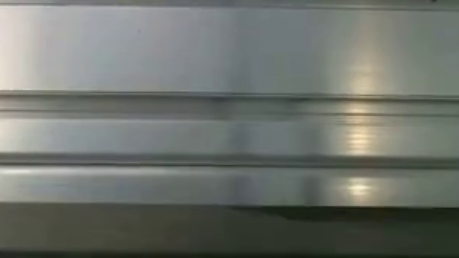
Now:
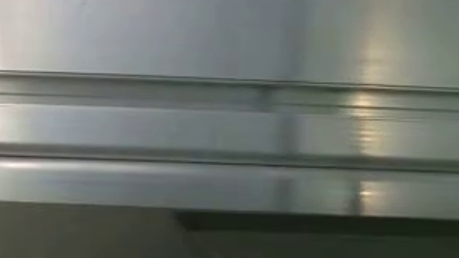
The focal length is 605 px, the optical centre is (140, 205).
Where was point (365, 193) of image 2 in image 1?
[380, 189]
